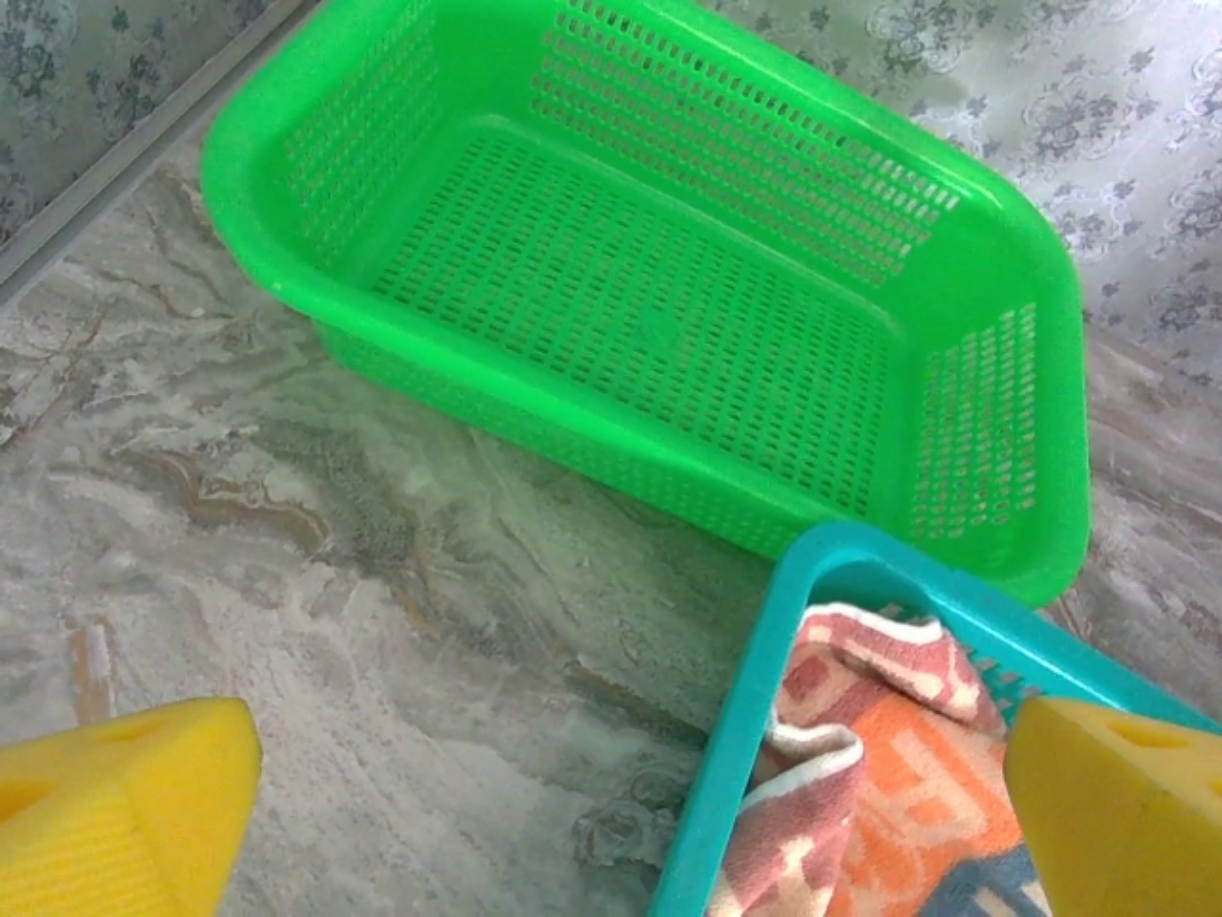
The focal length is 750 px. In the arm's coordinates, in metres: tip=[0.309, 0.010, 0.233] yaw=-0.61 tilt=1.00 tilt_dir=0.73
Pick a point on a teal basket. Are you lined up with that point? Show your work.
Teal basket: pixel (842, 562)
Where the gripper would land if lowered straight down: (436, 832)
Error right in the picture ≈ 0.116 m
Error up in the picture ≈ 0.080 m
Picture right, in the arm's axes = (cos(yaw), sin(yaw)) = (cos(-0.61), sin(-0.61)) = (0.820, -0.573)
Picture up, in the arm's axes = (-sin(yaw), cos(yaw)) = (0.573, 0.820)
Move = error right * picture right + error up * picture up = 0.116 * (0.820, -0.573) + 0.080 * (0.573, 0.820) = (0.141, -0.001) m
Target = tip + move = (0.309, 0.010) + (0.141, -0.001) = (0.450, 0.009) m
Distance to move = sqrt(0.141^2 + (-0.001)^2) = 0.141 m
Lined up (within 0.02 m)? 0.141 >= 0.02, so no
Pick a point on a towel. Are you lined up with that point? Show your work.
Towel: pixel (875, 810)
Where the gripper would land if lowered straight down: (436, 832)
Error right in the picture ≈ 0.148 m
Error up in the picture ≈ 0.007 m
Picture right, in the arm's axes = (cos(yaw), sin(yaw)) = (cos(-0.61), sin(-0.61)) = (0.820, -0.573)
Picture up, in the arm's axes = (-sin(yaw), cos(yaw)) = (0.573, 0.820)
Move = error right * picture right + error up * picture up = 0.148 * (0.820, -0.573) + 0.007 * (0.573, 0.820) = (0.125, -0.079) m
Target = tip + move = (0.309, 0.010) + (0.125, -0.079) = (0.434, -0.069) m
Distance to move = sqrt(0.125^2 + (-0.079)^2) = 0.148 m
Lined up (within 0.02 m)? 0.148 >= 0.02, so no
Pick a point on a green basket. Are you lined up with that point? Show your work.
Green basket: pixel (608, 230)
Where the gripper would land if lowered straight down: (436, 832)
Error right in the picture ≈ 0.058 m
Error up in the picture ≈ 0.309 m
Picture right, in the arm's axes = (cos(yaw), sin(yaw)) = (cos(-0.61), sin(-0.61)) = (0.820, -0.573)
Picture up, in the arm's axes = (-sin(yaw), cos(yaw)) = (0.573, 0.820)
Move = error right * picture right + error up * picture up = 0.058 * (0.820, -0.573) + 0.309 * (0.573, 0.820) = (0.225, 0.220) m
Target = tip + move = (0.309, 0.010) + (0.225, 0.220) = (0.534, 0.230) m
Distance to move = sqrt(0.225^2 + 0.220^2) = 0.315 m
Lined up (within 0.02 m)? 0.315 >= 0.02, so no
